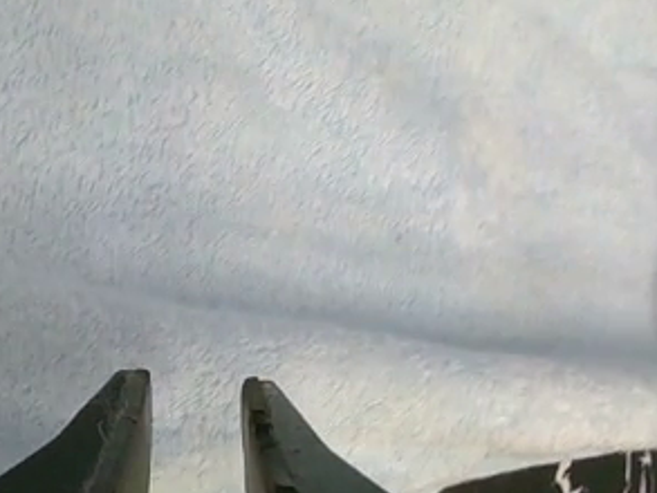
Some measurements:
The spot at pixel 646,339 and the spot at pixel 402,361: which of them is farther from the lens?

spot at pixel 646,339

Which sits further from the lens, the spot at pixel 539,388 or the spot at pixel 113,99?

spot at pixel 539,388

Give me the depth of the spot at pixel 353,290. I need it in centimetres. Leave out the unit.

23.0

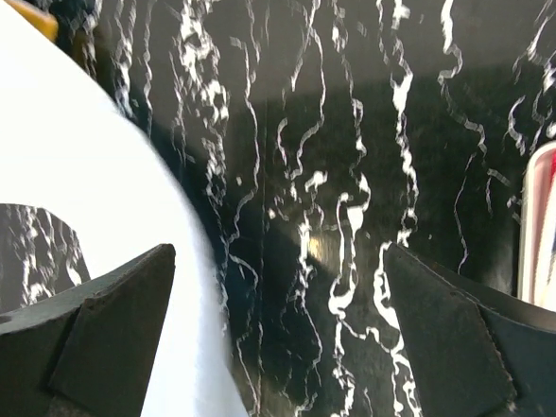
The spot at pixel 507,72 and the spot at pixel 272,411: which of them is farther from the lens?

spot at pixel 272,411

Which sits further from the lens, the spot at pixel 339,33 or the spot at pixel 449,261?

spot at pixel 339,33

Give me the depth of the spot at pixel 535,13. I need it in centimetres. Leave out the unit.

26.4

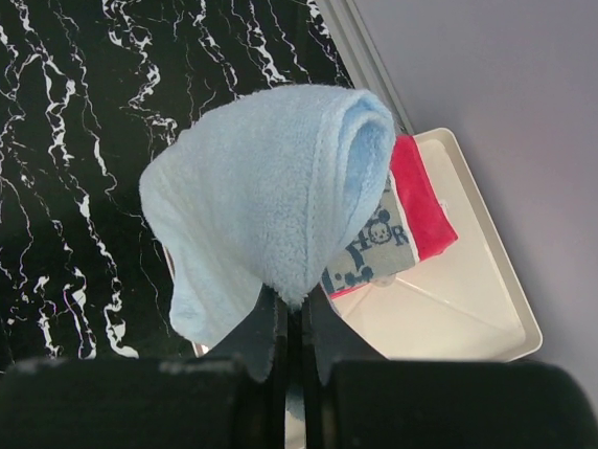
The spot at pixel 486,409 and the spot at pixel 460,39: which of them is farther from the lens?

spot at pixel 460,39

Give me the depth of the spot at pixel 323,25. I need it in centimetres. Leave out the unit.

58.3

